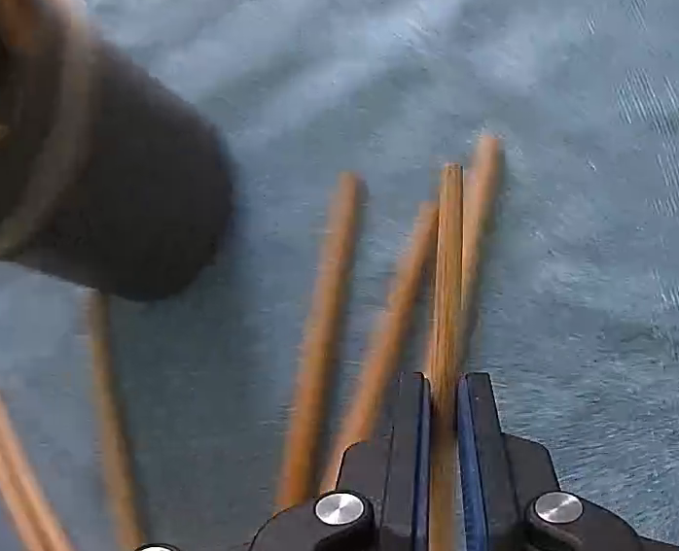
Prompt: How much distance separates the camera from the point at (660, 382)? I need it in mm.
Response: 137mm.

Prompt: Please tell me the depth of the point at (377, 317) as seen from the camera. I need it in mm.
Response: 176mm.

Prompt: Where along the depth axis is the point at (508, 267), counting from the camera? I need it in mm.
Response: 162mm.

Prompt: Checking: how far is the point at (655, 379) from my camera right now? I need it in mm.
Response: 138mm.

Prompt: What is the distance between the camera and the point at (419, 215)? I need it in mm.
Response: 177mm.

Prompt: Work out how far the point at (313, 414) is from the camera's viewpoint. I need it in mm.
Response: 174mm.

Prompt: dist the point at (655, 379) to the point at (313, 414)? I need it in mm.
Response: 97mm.

